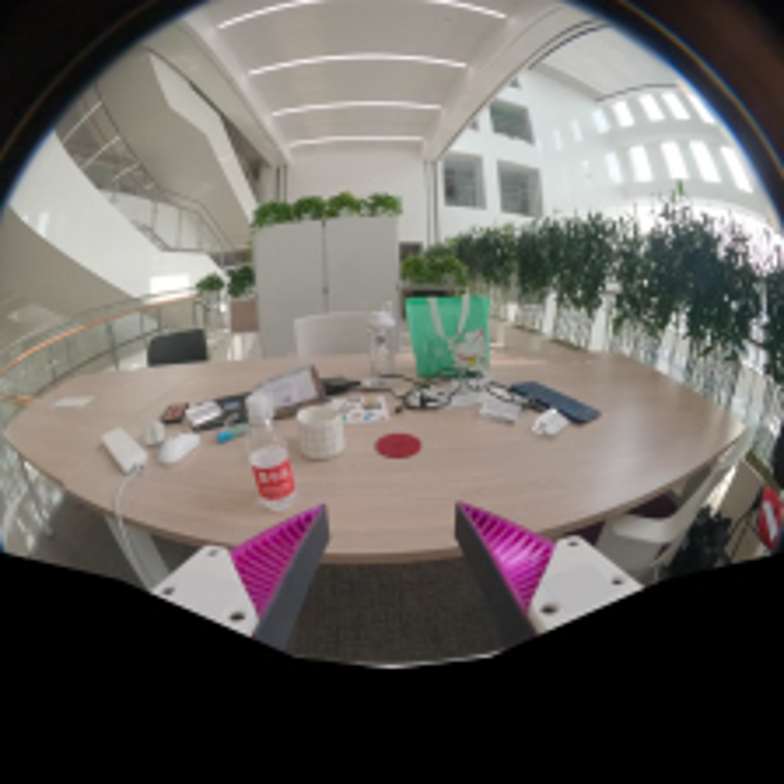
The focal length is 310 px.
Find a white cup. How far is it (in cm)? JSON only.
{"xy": [323, 435], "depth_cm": 53.3}
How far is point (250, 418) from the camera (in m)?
0.390
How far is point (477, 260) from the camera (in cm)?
466.3
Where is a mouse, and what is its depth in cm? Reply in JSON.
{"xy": [173, 449], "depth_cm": 50.1}
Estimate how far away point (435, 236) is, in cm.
655.7
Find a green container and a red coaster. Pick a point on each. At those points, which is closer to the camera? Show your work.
Green container: at (449, 337), depth ≈ 92.8 cm
Red coaster: at (397, 446), depth ≈ 59.8 cm
Depths: 59.8 < 92.8
Closer to the camera: red coaster
